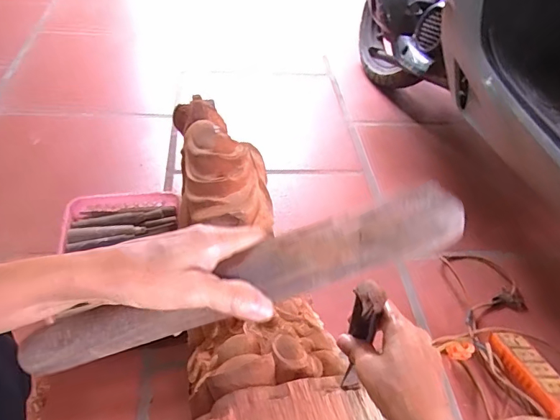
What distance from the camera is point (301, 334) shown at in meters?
0.544

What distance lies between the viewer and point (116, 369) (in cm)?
77.2

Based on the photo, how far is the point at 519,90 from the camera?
84.5 cm

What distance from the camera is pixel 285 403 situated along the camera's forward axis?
1.500 ft

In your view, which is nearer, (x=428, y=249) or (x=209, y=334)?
(x=428, y=249)

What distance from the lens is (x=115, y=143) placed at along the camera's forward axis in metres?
1.161

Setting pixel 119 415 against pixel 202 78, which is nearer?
pixel 119 415

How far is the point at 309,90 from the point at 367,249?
1369 millimetres

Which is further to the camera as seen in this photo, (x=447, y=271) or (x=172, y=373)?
(x=447, y=271)

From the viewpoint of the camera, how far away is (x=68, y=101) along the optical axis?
129.7 centimetres

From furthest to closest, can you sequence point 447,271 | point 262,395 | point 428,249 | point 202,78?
point 202,78, point 447,271, point 262,395, point 428,249

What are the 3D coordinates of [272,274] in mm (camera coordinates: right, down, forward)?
(-6, 47, 325)

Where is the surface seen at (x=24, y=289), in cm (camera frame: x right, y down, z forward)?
(-17.2, 5.4, 30.2)

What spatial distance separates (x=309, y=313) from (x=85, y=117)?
3.104 ft

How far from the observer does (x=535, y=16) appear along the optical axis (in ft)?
2.995

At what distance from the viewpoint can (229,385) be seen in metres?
0.476

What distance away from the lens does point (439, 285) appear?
0.988 metres

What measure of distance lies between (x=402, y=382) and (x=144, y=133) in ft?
3.319

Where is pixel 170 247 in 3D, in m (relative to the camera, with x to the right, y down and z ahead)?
(-0.076, 0.026, 0.311)

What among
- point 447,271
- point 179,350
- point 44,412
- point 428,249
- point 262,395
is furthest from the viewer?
point 447,271

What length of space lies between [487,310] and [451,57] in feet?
1.851

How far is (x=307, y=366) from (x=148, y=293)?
0.257 meters

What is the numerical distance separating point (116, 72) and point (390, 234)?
124.4 centimetres
